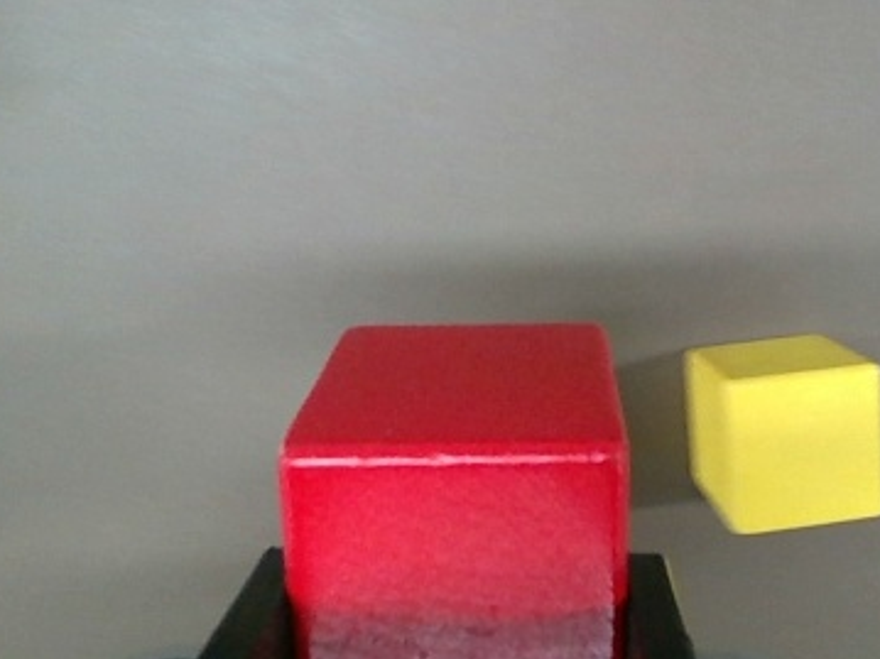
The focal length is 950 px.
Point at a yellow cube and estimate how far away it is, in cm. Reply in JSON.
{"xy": [790, 447], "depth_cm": 29.0}
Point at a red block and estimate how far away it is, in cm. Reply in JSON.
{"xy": [457, 454], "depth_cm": 13.2}
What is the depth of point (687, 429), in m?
0.337
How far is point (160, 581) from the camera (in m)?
0.327
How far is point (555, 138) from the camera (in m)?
0.323
